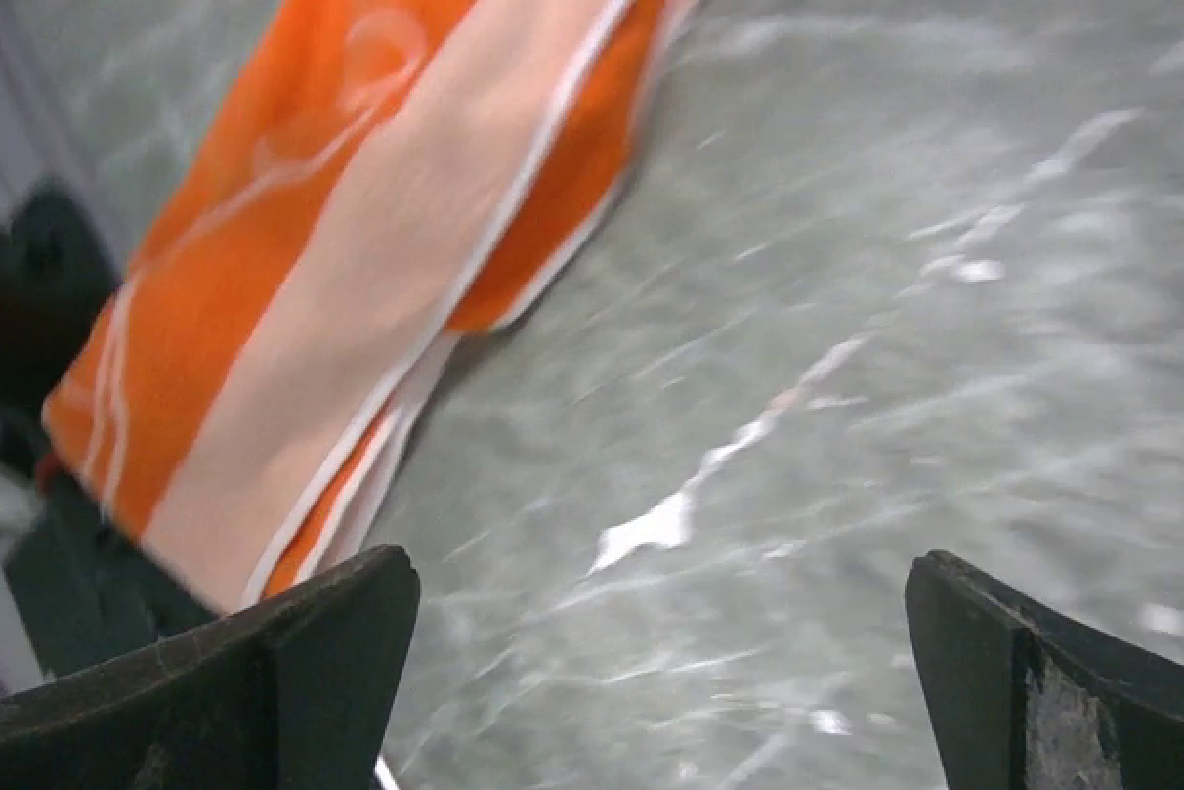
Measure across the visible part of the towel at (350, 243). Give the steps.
Actual size ≈ 12.1 cm
Endpoints: (198, 152), (495, 330)
Apparent size = sqrt((495 - 198)^2 + (330 - 152)^2) = 346 px
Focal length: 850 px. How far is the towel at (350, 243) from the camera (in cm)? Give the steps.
Distance = focal length * actual size / apparent size = 850 * 12.1 / 346 = 29.7 cm
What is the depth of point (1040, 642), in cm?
9.5
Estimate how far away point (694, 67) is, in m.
0.31
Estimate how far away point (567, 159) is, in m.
0.28
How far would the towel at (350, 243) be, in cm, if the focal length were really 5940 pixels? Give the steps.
Distance = focal length * actual size / apparent size = 5940 * 12.1 / 346 = 207.7 cm
